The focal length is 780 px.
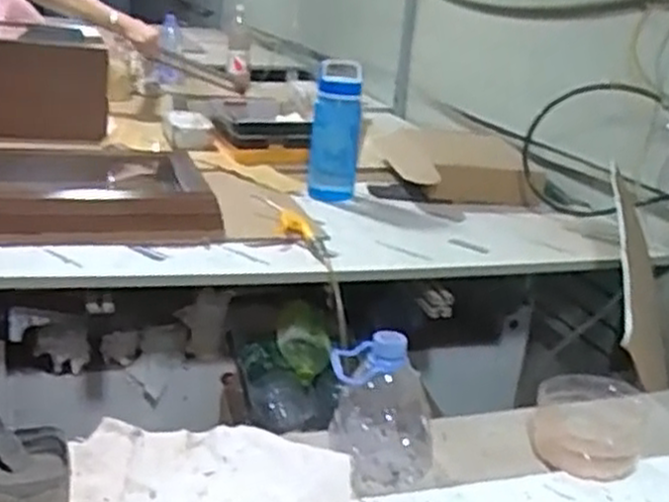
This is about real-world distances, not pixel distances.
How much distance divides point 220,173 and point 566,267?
83.8cm

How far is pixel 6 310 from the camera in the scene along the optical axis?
163.3 cm

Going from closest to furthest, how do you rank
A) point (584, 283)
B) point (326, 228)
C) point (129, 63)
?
point (326, 228), point (584, 283), point (129, 63)

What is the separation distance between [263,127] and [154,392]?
70.8 centimetres

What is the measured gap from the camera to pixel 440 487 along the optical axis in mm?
738

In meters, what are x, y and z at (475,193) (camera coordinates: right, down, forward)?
(0.319, -0.130, 1.782)

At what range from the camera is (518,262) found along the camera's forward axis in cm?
144.8

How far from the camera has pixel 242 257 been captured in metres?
1.321

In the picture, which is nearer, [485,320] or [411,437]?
[411,437]

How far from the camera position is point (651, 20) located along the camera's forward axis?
4.821 ft

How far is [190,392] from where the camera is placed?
5.604 ft

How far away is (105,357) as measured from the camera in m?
1.679

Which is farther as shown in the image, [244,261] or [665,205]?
[665,205]

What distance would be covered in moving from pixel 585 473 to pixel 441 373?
1.142 m

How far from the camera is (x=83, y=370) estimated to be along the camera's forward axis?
1619 mm

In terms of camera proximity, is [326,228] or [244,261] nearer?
[244,261]

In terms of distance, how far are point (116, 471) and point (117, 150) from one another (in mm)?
1306

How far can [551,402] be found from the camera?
2.757 ft

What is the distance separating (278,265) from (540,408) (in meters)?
0.587

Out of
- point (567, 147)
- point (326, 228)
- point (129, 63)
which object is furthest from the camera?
point (129, 63)

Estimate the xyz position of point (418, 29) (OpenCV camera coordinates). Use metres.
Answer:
(0.266, -0.705, 2.491)

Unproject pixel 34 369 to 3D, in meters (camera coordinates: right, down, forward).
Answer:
(-0.625, 0.247, 1.619)

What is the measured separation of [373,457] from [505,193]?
3.607 ft
